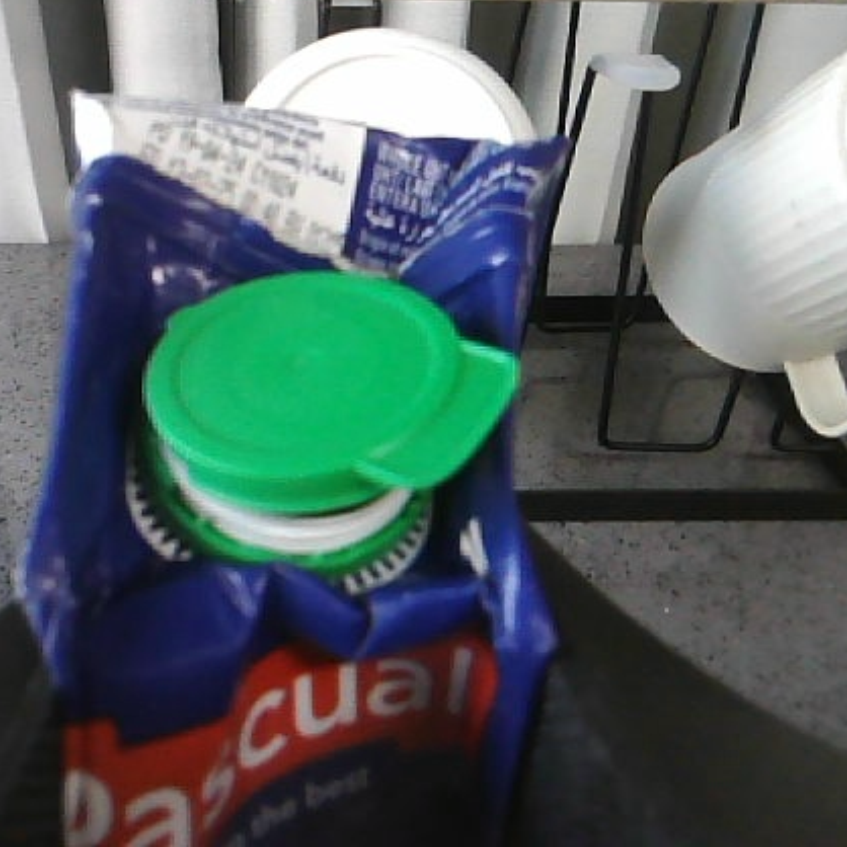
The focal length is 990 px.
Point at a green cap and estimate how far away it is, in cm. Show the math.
Location: (306, 392)
Edges: (154, 426), (499, 349)
Size in the image = sqrt((499 - 154)**2 + (426 - 349)**2) = 353 px
Physical size ~ 3.2 cm
Depth = focal length * physical size / size in the image = 990 * 3.2 / 353 = 9.0 cm
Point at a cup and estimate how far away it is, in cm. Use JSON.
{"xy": [801, 240], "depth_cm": 27.3}
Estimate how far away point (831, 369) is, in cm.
32.6
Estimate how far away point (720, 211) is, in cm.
30.2
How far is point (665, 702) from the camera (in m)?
0.075
